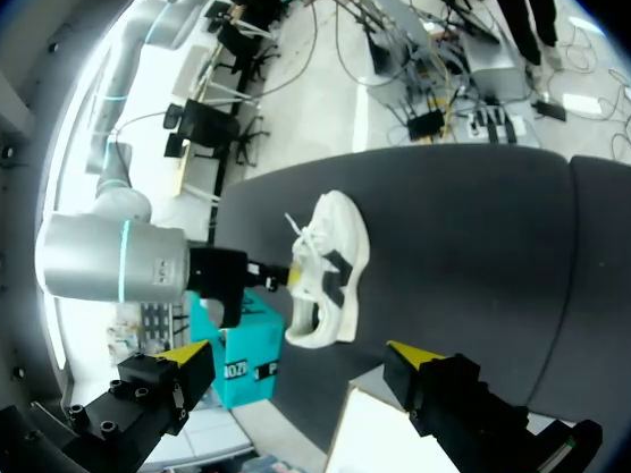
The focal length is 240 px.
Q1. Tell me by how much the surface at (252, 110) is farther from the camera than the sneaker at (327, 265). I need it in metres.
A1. Roughly 2.42 m.

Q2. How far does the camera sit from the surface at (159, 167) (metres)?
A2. Roughly 2.58 m.

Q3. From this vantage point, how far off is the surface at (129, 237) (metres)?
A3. Roughly 0.20 m.

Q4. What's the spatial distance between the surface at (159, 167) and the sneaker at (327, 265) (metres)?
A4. Roughly 3.16 m.

